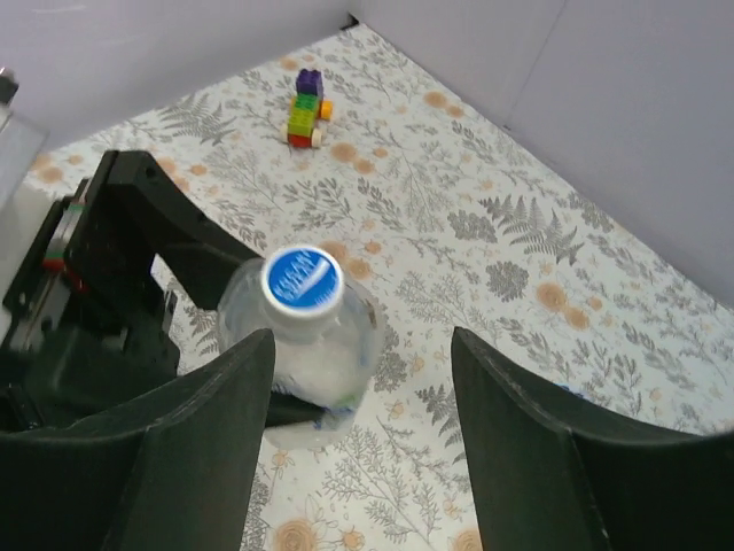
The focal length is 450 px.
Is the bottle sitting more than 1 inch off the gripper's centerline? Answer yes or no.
No.
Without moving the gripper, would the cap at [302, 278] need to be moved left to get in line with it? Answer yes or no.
No.
